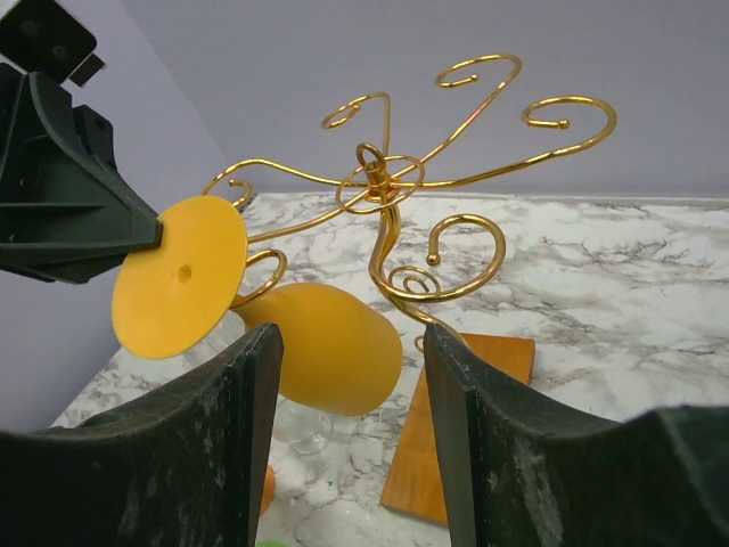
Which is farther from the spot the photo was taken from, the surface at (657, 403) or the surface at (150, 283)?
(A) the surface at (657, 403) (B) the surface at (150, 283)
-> (A)
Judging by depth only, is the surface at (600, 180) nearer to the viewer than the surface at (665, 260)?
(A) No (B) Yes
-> (A)
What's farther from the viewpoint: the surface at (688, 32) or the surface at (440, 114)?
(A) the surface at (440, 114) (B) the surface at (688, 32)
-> (A)
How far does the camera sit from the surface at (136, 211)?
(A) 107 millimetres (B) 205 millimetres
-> (B)
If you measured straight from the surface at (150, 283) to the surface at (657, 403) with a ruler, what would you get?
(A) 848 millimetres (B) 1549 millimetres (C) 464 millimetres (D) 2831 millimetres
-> (C)
